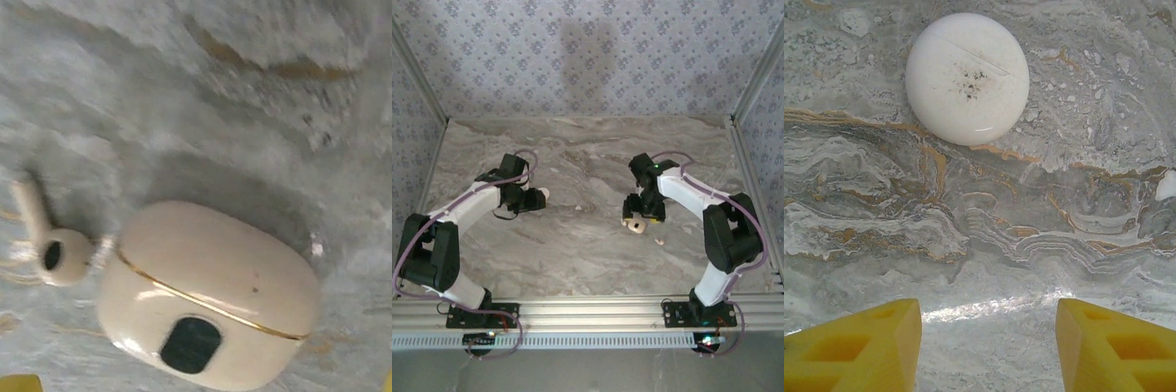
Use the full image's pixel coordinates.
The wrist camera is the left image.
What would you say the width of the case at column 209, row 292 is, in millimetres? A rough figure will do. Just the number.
50
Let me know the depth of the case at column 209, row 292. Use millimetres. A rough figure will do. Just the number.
109
